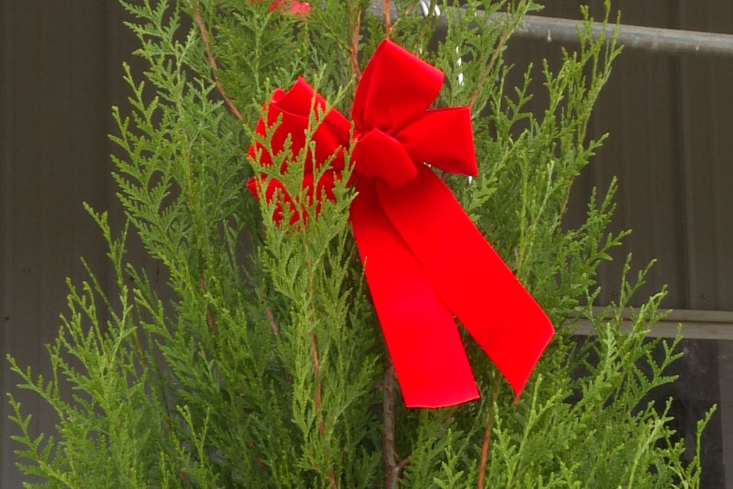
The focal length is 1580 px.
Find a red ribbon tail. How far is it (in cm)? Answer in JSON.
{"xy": [468, 274], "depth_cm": 136.5}
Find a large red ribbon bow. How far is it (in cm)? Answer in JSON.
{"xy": [418, 228], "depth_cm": 138.5}
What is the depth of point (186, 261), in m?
1.411
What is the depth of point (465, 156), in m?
1.370
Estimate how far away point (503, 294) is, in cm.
135.7
